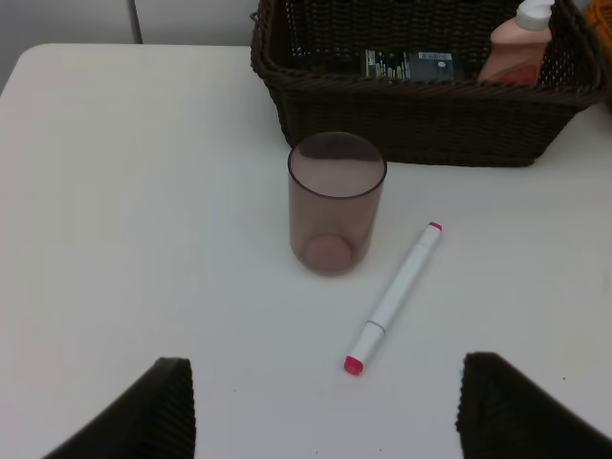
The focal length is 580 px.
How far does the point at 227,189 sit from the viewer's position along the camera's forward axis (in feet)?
1.686

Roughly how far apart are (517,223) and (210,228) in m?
0.263

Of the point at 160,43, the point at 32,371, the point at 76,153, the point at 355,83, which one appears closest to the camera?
the point at 32,371

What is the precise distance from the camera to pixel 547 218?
20.04 inches

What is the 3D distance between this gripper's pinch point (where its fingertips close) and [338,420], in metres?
0.276

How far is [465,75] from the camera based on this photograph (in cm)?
56.3

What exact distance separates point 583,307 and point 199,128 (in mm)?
374

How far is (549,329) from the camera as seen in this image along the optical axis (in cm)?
43.6

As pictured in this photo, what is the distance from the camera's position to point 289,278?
45.5 centimetres

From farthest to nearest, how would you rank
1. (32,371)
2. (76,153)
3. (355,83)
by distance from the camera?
(76,153), (355,83), (32,371)

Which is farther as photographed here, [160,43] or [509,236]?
[160,43]

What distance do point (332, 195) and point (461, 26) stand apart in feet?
0.964

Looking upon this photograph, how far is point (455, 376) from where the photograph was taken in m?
0.408

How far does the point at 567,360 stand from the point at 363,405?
153 mm

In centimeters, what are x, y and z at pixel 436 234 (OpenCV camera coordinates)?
(10.2, 0.1, 47.3)

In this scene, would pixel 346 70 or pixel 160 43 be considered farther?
pixel 160 43

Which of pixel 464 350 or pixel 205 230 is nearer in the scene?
pixel 464 350

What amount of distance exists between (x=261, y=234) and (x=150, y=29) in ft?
1.079

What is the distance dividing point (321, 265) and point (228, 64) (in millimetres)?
295

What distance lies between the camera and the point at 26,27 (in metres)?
0.661

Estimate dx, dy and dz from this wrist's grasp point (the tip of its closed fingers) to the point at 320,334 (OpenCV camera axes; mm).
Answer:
(4, 44, 301)

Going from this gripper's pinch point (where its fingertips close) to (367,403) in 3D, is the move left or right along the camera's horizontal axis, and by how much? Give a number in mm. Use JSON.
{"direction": "right", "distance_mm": 35}

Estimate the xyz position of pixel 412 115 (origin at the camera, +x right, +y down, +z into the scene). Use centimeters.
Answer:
(8.5, -9.9, 48.6)

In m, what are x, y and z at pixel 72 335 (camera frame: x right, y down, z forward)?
(-0.170, 0.072, 0.415)

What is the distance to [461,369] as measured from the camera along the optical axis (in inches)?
16.20

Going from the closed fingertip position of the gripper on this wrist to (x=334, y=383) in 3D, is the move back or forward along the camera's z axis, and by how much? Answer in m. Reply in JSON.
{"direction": "forward", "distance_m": 0.276}

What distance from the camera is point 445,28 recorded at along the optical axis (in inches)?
23.70
